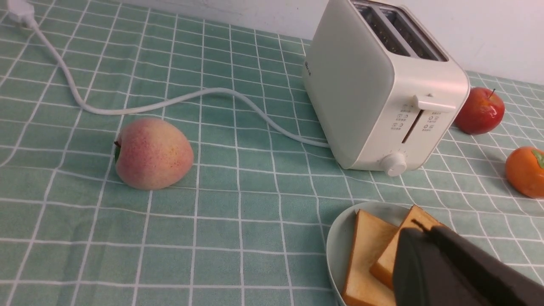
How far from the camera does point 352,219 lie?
443 mm

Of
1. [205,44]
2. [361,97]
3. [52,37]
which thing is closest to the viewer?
[361,97]

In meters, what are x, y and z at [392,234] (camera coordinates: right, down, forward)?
(0.130, 0.085, 0.425)

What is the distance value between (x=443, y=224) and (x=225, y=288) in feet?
0.986

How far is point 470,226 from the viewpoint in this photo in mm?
514

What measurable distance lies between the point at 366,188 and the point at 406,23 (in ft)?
0.742

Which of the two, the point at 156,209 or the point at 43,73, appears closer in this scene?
the point at 156,209

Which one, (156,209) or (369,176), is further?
(369,176)

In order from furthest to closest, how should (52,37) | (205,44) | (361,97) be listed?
(205,44)
(52,37)
(361,97)

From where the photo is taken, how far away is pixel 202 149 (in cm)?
46.6

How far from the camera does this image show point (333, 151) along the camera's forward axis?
0.506 metres

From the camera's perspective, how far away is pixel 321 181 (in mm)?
488

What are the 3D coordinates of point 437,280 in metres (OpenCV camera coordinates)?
(0.037, 0.028, 0.088)

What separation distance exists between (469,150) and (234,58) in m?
0.426

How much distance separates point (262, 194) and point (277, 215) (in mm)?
31

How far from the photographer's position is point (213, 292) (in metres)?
0.348

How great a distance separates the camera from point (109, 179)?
1.296ft

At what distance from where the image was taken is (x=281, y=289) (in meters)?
0.370

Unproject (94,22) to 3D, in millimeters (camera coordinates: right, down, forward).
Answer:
(-274, -205, 585)

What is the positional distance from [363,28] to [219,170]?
0.793 feet

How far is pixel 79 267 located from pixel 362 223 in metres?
0.281

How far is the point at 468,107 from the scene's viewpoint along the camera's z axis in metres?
0.642
